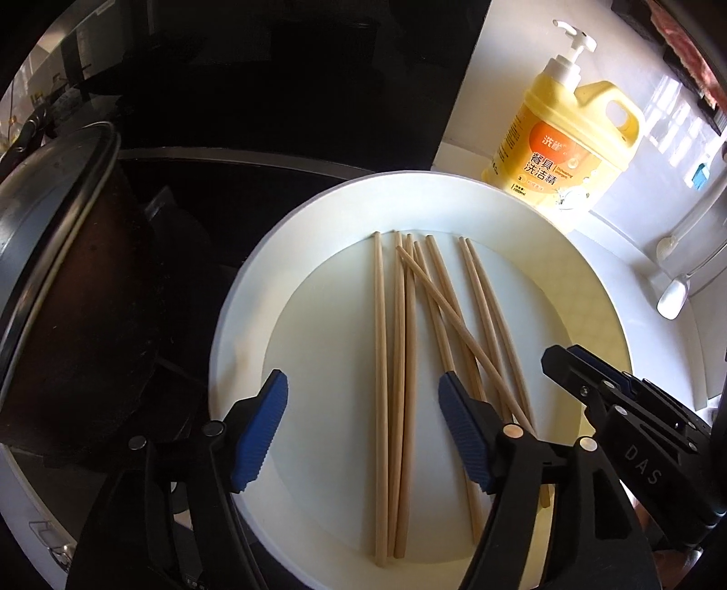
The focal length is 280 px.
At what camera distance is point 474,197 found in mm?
198

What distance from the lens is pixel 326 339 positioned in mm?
177

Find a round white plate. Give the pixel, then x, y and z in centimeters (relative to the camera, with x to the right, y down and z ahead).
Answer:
(235, 326), at (-6.2, 1.1, 12.4)

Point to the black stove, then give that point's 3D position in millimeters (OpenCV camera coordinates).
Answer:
(228,112), at (-155, -218, 235)

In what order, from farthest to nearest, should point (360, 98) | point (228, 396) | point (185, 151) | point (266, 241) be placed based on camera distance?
point (185, 151) → point (360, 98) → point (266, 241) → point (228, 396)

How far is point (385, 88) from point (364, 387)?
246 millimetres

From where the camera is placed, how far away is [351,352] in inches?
6.93

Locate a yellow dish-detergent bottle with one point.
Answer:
(567, 141)

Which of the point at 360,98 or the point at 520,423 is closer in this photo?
the point at 520,423

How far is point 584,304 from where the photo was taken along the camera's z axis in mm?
188

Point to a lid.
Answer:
[30, 204]

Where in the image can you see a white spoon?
[673, 295]

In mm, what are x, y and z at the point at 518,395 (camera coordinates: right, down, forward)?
(115, 68, 176)

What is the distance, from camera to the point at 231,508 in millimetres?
48

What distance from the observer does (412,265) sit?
0.20 meters

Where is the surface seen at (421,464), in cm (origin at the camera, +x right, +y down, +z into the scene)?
(3.6, 9.9, 14.9)

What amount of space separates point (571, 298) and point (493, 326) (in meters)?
0.09

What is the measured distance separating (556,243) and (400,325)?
6.06 inches

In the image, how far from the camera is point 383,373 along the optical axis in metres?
0.17

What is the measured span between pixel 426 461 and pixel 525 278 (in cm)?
18.1

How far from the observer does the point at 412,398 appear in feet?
0.54

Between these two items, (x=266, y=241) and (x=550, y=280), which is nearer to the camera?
(x=266, y=241)
